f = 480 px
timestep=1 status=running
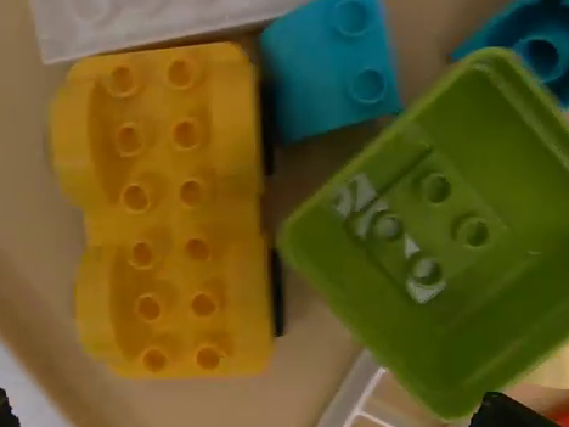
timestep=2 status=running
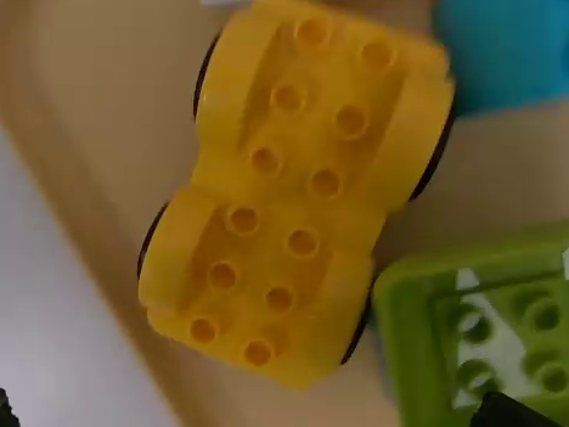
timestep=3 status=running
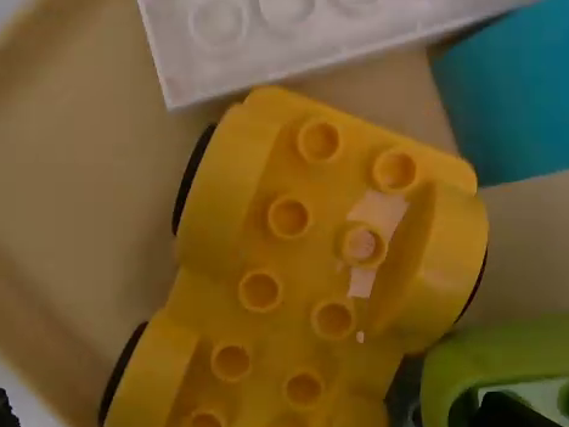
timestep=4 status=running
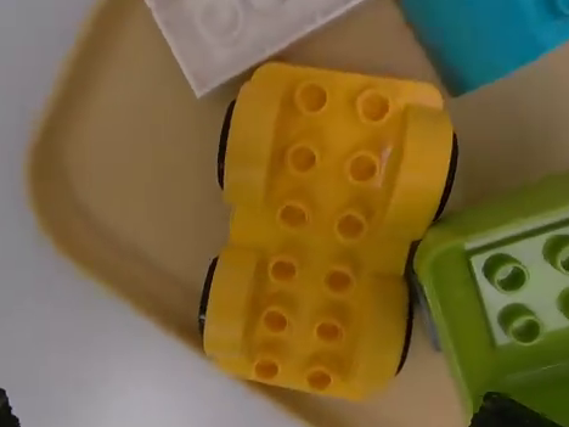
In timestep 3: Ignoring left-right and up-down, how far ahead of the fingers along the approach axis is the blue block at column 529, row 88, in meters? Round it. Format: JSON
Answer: {"value_m": 0.03}
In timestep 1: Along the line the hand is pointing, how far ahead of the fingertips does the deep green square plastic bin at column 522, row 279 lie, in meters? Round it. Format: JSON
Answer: {"value_m": 0.04}
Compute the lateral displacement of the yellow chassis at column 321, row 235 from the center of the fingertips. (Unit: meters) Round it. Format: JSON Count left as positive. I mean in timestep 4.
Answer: {"left_m": -0.02}
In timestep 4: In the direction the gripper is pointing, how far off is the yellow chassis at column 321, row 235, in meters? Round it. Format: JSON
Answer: {"value_m": 0.05}
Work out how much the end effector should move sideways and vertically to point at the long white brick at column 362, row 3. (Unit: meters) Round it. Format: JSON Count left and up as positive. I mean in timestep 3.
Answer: {"left_m": -0.03, "up_m": 0.07}
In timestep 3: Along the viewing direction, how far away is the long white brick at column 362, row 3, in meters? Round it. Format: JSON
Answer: {"value_m": 0.10}
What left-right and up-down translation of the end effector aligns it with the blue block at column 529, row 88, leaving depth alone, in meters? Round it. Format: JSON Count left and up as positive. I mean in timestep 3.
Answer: {"left_m": -0.06, "up_m": 0.06}
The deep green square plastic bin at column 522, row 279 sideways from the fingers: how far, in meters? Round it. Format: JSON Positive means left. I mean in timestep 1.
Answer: {"left_m": -0.07}
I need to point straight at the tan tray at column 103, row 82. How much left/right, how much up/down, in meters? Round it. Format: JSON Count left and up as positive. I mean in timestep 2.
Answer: {"left_m": 0.04, "up_m": 0.05}
